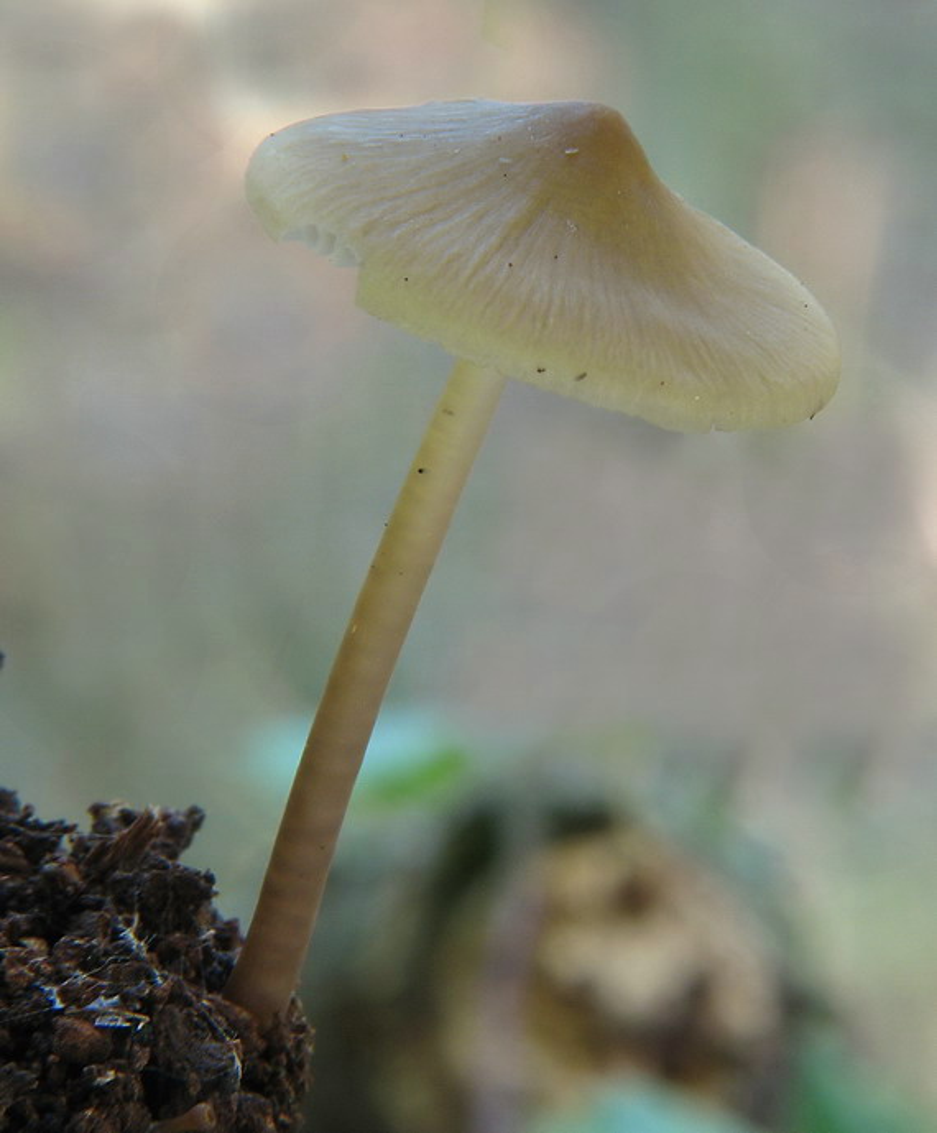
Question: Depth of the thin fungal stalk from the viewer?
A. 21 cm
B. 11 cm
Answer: B. 11 cm

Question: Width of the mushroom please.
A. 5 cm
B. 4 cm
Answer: B. 4 cm

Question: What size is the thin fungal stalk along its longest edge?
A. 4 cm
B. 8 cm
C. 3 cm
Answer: A. 4 cm

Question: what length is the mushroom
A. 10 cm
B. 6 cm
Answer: B. 6 cm

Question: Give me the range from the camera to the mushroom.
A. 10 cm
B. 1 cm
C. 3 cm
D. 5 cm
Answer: A. 10 cm

